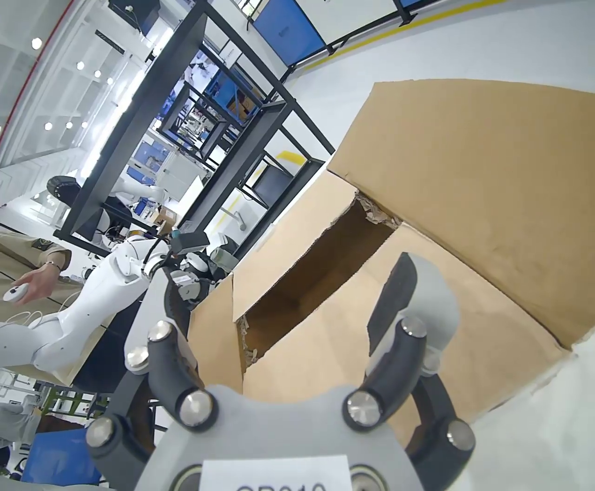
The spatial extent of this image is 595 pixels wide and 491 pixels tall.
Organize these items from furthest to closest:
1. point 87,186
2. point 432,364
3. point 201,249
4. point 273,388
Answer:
1. point 87,186
2. point 201,249
3. point 273,388
4. point 432,364

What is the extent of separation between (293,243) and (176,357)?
233 mm

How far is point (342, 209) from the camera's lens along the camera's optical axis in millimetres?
256

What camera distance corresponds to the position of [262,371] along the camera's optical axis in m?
0.235

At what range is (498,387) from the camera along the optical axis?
10.9cm

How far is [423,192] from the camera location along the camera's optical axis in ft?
0.602

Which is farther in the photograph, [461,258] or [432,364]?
[461,258]

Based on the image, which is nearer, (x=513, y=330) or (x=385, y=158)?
(x=513, y=330)

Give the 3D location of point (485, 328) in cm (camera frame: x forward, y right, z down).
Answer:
(12.4, 10.7, 4.8)

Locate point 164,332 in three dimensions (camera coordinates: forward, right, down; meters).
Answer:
(0.076, -0.045, 0.030)

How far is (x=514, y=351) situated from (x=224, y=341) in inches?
11.63

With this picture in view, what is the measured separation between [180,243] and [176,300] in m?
0.349

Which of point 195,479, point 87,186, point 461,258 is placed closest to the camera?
point 195,479

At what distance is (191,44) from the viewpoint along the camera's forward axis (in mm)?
649

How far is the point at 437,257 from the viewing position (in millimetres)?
160

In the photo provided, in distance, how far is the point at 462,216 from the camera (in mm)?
152

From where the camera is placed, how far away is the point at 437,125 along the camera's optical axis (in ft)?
0.606

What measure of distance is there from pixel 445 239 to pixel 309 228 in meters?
0.156

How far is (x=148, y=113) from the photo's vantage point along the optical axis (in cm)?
70.1

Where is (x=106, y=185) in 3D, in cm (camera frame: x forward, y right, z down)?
(74.3, -65.5, -20.2)

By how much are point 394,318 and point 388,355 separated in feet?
0.049

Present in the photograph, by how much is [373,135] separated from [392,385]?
26.4cm

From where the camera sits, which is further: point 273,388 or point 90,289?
point 90,289
